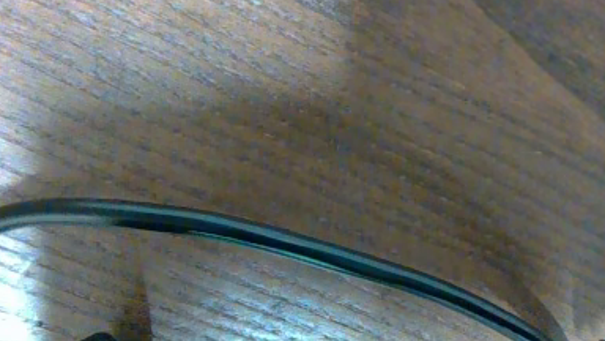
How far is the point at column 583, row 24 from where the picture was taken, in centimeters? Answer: approximately 9.0 centimeters
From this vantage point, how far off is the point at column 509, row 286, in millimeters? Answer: approximately 99 millimeters
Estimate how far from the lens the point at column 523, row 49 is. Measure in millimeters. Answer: approximately 91 millimeters
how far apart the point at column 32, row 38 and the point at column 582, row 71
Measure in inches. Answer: approximately 3.9 inches
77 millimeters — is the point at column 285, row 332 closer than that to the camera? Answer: nope
